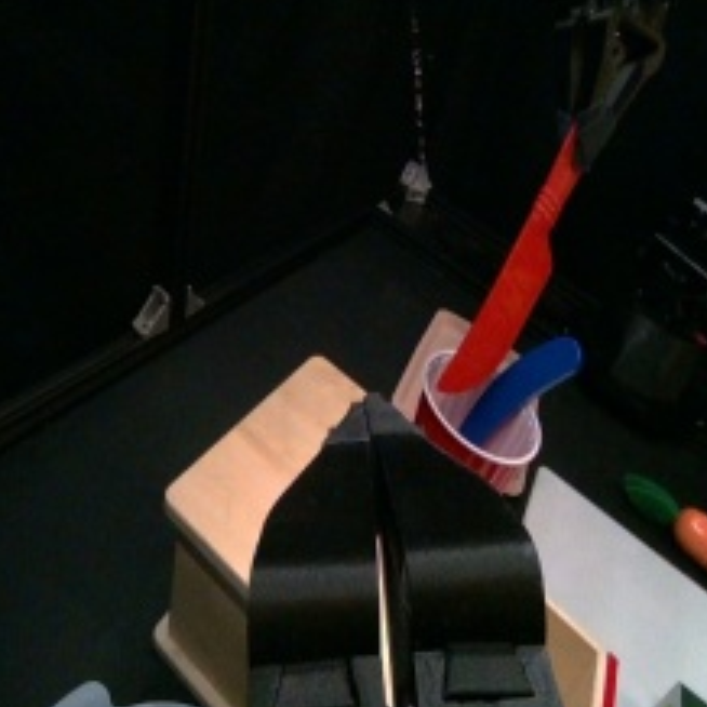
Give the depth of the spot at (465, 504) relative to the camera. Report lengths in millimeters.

That's 87 mm.

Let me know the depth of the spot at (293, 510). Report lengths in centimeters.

8.7 cm.

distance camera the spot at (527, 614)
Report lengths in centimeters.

Close to 7.1 cm.

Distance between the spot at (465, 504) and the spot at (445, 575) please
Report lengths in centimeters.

roughly 1.7 cm

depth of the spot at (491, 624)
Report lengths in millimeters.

71 mm.

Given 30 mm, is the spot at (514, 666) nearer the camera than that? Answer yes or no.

No

